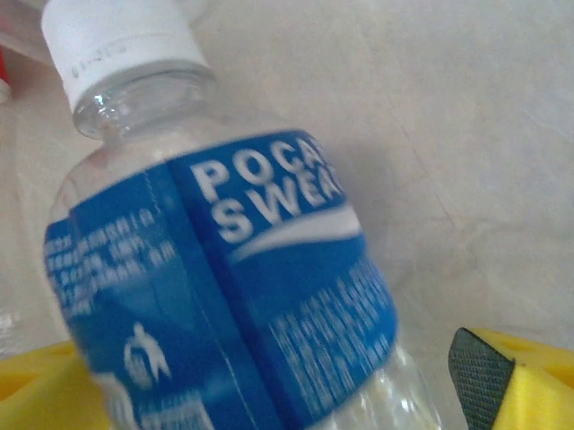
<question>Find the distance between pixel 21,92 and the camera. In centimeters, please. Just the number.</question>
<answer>11.8</answer>
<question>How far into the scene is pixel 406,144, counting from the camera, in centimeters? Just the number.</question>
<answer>10.1</answer>
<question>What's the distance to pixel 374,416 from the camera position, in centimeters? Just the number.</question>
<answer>10.7</answer>
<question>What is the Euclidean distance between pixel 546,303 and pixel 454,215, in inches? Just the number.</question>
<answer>1.4</answer>
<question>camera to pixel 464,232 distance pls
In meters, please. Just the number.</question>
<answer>0.101</answer>
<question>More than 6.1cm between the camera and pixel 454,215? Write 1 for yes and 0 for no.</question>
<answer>1</answer>
